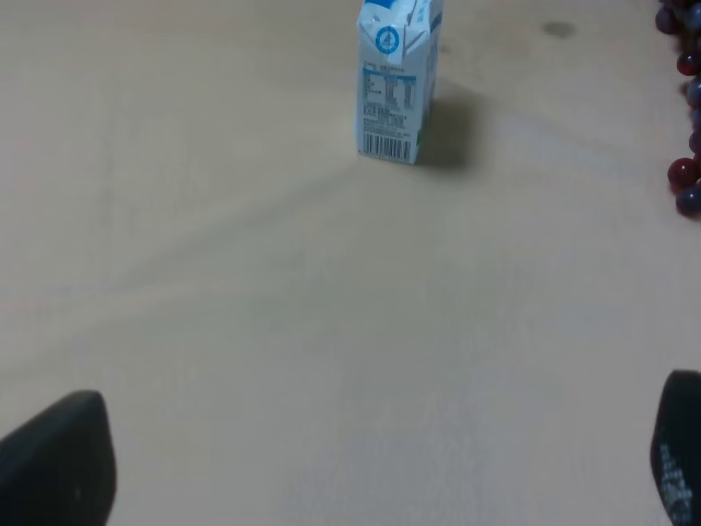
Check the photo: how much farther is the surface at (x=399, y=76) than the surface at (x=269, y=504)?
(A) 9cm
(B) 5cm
B
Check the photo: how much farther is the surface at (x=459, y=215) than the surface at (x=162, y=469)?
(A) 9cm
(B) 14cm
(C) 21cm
A
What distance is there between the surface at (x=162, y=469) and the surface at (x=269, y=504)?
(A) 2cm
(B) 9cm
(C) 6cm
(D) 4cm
C
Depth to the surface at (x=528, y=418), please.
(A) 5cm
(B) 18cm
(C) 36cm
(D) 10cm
C
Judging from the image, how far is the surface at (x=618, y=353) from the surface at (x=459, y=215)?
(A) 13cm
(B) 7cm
A
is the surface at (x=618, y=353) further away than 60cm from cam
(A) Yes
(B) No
B
